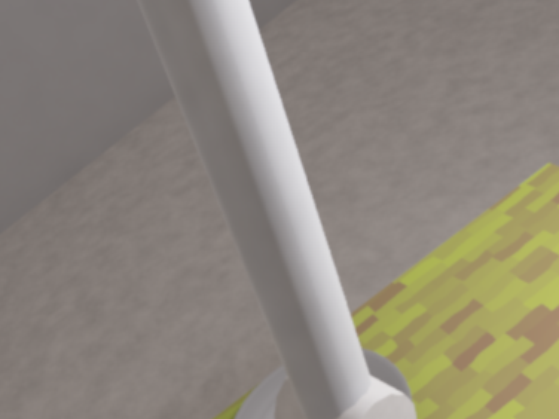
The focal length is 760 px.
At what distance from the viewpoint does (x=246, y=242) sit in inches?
14.25

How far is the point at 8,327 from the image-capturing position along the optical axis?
7.074 ft

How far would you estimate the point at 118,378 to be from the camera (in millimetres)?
1808

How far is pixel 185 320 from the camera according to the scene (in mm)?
1878

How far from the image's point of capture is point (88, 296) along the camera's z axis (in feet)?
6.965

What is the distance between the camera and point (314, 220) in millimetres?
367

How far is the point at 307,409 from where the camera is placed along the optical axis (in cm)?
42.1

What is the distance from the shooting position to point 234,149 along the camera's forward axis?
0.332m

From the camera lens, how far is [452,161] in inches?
77.03
